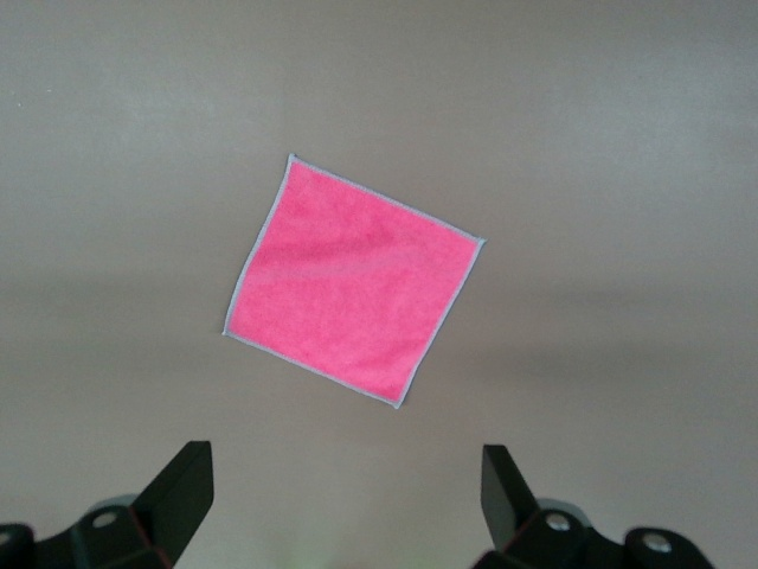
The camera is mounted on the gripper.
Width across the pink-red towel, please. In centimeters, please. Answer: 23.9 cm
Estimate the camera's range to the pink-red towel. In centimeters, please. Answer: 54.5 cm
